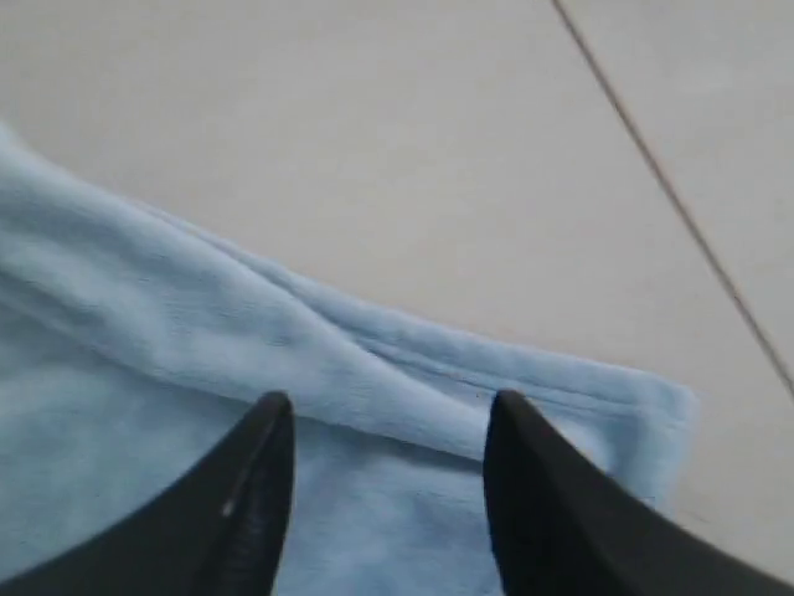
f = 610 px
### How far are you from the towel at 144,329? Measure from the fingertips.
218 mm

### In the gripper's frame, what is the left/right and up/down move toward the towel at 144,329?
left by 120 mm, then down by 59 mm

